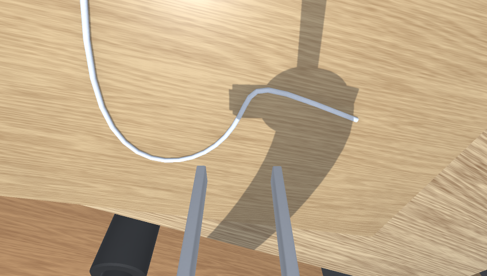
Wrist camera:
From the end effector fingertips to the spot at pixel 41,18 it is 183mm.
Relative to the gripper, the spot at pixel 221,127 is on the left.
The spot at pixel 329,19 is located 133mm from the end effector's fingertips.
